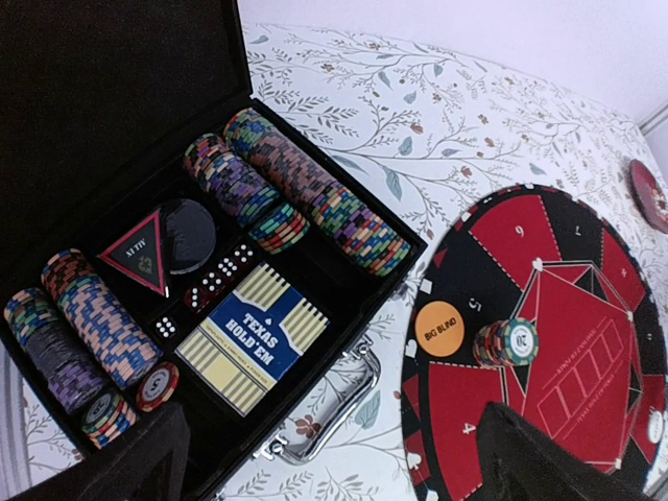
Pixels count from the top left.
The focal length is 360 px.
### camera to the point at (561, 85) distance pls
Use meters. Reply in plain English.
It's roughly 0.539 meters from the lens.

### Figure out whether the point at (375, 427) or the point at (273, 56) is nearer the camera. Reply in plain English.
Going with the point at (375, 427).

### Is it the point at (140, 374) or the point at (209, 209) that's farther from the camera? Reply in plain English.
That would be the point at (209, 209).

### What distance separates the point at (208, 329) from the camera? Use meters. Reply in plain English.
That's 0.227 meters.

### Is the separation between the point at (261, 174) and the camera under 0.12 meters? Answer yes or no.
no

